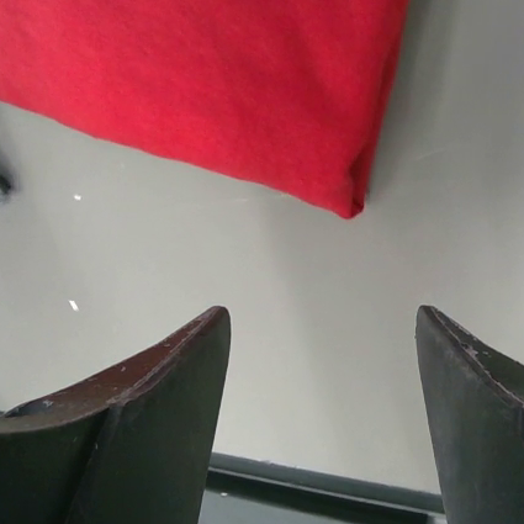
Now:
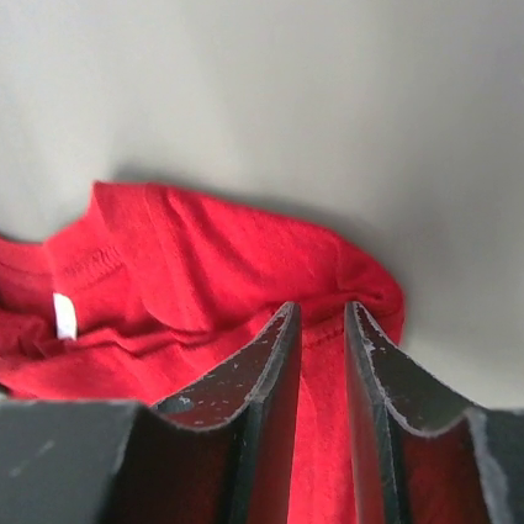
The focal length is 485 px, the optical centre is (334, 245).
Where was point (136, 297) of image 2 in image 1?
out of view
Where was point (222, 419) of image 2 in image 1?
on the gripper
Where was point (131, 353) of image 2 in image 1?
out of view
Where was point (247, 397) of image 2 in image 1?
on the gripper
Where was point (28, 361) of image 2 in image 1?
out of view
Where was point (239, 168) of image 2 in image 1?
out of view
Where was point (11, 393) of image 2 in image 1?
out of view
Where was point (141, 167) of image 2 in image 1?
out of view
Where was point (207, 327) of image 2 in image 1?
out of view
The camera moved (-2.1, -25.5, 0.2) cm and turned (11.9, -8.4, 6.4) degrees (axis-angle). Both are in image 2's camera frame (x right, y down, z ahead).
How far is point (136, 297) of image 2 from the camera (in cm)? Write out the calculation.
In image 1: out of view, so can't triangulate
Estimated depth ≈ 20.4 cm
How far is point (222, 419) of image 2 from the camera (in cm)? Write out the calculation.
In image 1: it moves with the camera, so can't triangulate
Estimated depth ≈ 6.6 cm
